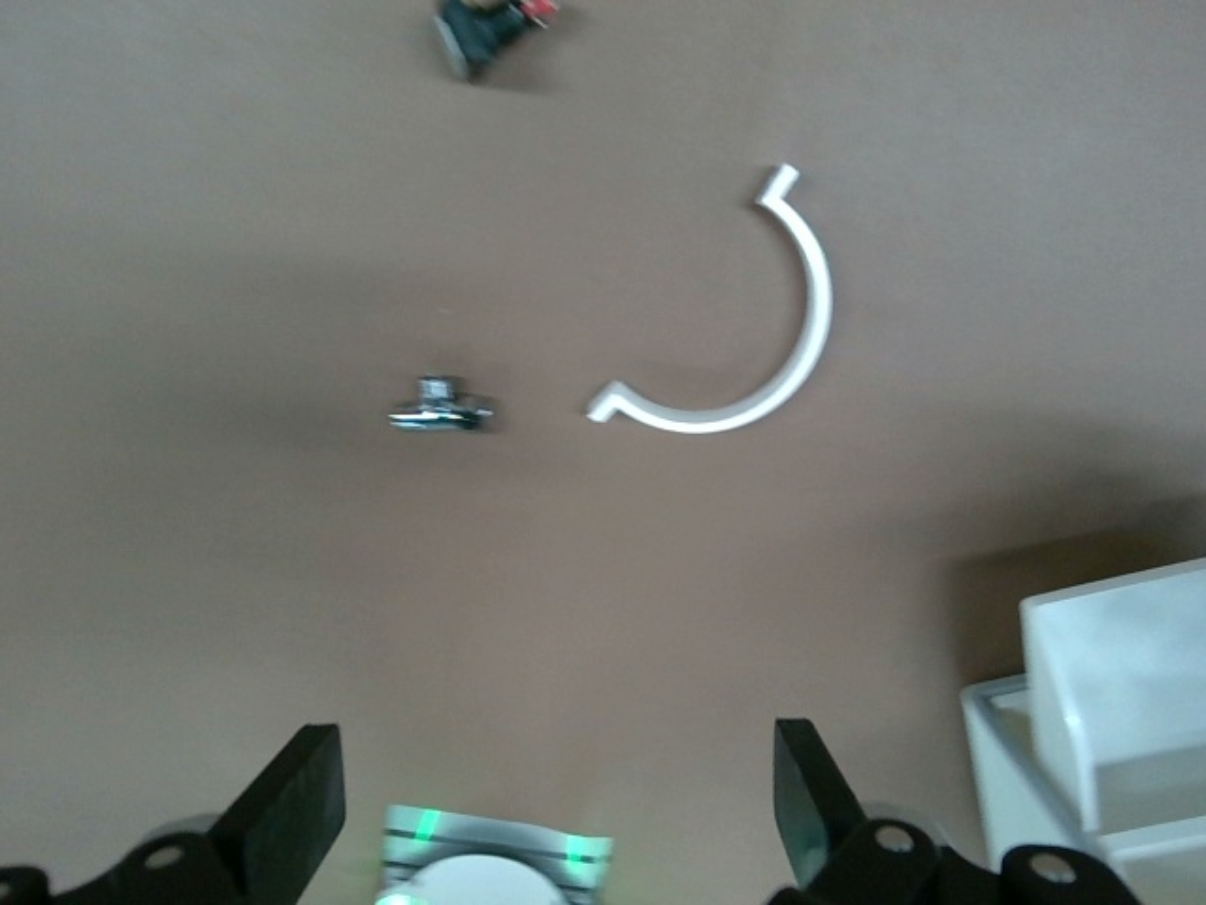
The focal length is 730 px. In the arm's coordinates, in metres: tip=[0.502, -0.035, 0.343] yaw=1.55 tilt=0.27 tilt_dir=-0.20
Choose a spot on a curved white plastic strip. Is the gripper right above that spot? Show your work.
Curved white plastic strip: at (617, 396)
Spot straight below the gripper: (617, 373)
Gap right in the picture: about 0.000 m
Gap up in the picture: about -0.013 m
Picture right, in the arm's axes = (cos(yaw), sin(yaw)) = (cos(1.55), sin(1.55)) = (0.021, 1.000)
Picture up, in the arm's axes = (-sin(yaw), cos(yaw)) = (-1.000, 0.021)
Move = gap right * picture right + gap up * picture up = 0.000 * (0.021, 1.000) + (-0.013) * (-1.000, 0.021) = (0.013, 0.000) m
Goal = tip + move = (0.502, -0.035) + (0.013, 0.000) = (0.515, -0.035) m
Length of the move = sqrt(0.013^2 + 0.000^2) = 0.013 m
Lined up (within 0.02 m)? 0.013 < 0.02, so yes
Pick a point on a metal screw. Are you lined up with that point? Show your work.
Metal screw: at (1048, 866)
Spot straight below the gripper: (617, 373)
Gap right in the picture: about 0.071 m
Gap up in the picture: about 0.030 m (measured parallel to the ground, though from here the point appears below the landing spot)
Picture right, in the arm's axes = (cos(yaw), sin(yaw)) = (cos(1.55), sin(1.55)) = (0.021, 1.000)
Picture up, in the arm's axes = (-sin(yaw), cos(yaw)) = (-1.000, 0.021)
Move = gap right * picture right + gap up * picture up = 0.071 * (0.021, 1.000) + 0.030 * (-1.000, 0.021) = (-0.029, 0.072) m
Goal = tip + move = (0.502, -0.035) + (-0.029, 0.072) = (0.473, 0.037) m
Length of the move = sqrt((-0.029)^2 + 0.072^2) = 0.078 m
Lined up (within 0.02 m)? 0.078 >= 0.02, so no
